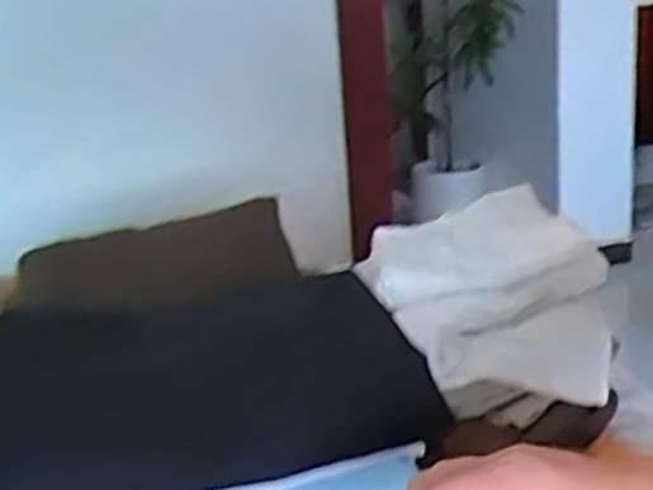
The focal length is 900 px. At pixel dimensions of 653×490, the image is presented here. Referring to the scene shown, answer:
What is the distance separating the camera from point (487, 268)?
26.37 inches

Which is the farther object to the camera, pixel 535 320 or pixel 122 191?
pixel 122 191

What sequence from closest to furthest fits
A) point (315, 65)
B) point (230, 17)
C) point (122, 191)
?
1. point (230, 17)
2. point (122, 191)
3. point (315, 65)

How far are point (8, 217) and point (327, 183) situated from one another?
59.8cm

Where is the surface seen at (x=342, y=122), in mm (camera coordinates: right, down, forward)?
(27, -199, 1467)

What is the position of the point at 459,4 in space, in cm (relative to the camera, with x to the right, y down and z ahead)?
(40.8, -73.7, 275.1)

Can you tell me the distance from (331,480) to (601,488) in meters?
0.190

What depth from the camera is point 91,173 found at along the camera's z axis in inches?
43.94

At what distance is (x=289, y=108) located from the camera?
132.2cm

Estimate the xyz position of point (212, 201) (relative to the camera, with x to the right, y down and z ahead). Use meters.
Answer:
(-0.166, -0.064, 1.324)

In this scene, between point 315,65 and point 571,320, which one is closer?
point 571,320

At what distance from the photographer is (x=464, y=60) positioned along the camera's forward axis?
111.32 inches

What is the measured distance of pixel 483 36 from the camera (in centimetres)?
282.5

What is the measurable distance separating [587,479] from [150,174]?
946 millimetres

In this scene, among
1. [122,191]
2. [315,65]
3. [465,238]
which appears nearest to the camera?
[465,238]

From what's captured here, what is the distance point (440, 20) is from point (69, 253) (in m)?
2.213

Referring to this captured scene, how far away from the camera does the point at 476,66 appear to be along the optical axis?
2.879 metres

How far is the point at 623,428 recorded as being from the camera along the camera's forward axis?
690 mm

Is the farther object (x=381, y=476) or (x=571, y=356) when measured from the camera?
(x=571, y=356)

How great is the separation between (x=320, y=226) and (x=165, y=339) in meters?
1.053

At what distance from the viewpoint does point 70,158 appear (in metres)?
1.048

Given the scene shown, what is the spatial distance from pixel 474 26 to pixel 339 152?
4.806 feet

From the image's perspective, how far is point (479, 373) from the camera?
0.639m
